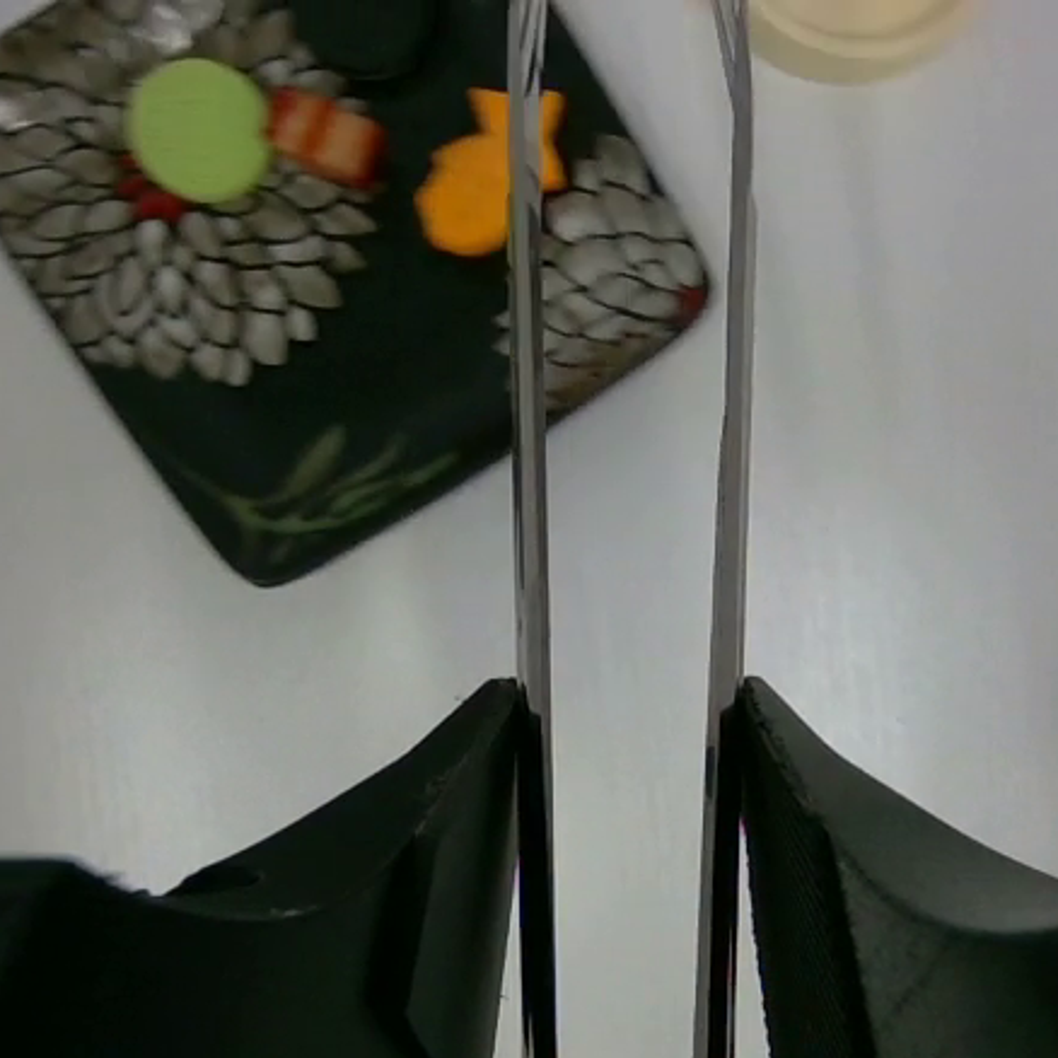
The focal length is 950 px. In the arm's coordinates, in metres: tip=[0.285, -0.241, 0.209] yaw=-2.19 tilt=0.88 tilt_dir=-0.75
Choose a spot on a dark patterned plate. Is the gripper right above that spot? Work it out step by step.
Dark patterned plate: pixel (303, 363)
Spot straight below the gripper: (550, 632)
Error right in the image ~ -0.085 m
Error up in the image ~ 0.094 m
Image right, in the arm's axes = (cos(yaw), sin(yaw)) = (cos(-2.19), sin(-2.19)) = (-0.580, -0.814)
Image up, in the arm's axes = (-sin(yaw), cos(yaw)) = (0.814, -0.580)
Move = error right * image right + error up * image up = -0.085 * (-0.580, -0.814) + 0.094 * (0.814, -0.580) = (0.126, 0.015) m
New position = tip + move = (0.285, -0.241) + (0.126, 0.015) = (0.411, -0.226) m
Length of the move = sqrt(0.126**2 + 0.015**2) = 0.127 m
Lined up (within 0.02 m)? 0.127 >= 0.02, so no
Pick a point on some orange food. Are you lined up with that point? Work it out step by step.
Orange food: pixel (320, 134)
Spot straight below the gripper: (550, 632)
Error right in the image ~ -0.076 m
Error up in the image ~ 0.164 m
Image right, in the arm's axes = (cos(yaw), sin(yaw)) = (cos(-2.19), sin(-2.19)) = (-0.580, -0.814)
Image up, in the arm's axes = (-sin(yaw), cos(yaw)) = (0.814, -0.580)
Move = error right * image right + error up * image up = -0.076 * (-0.580, -0.814) + 0.164 * (0.814, -0.580) = (0.178, -0.033) m
New position = tip + move = (0.285, -0.241) + (0.178, -0.033) = (0.463, -0.274) m
Length of the move = sqrt(0.178**2 + (-0.033)**2) = 0.181 m
Lined up (within 0.02 m)? 0.181 >= 0.02, so no
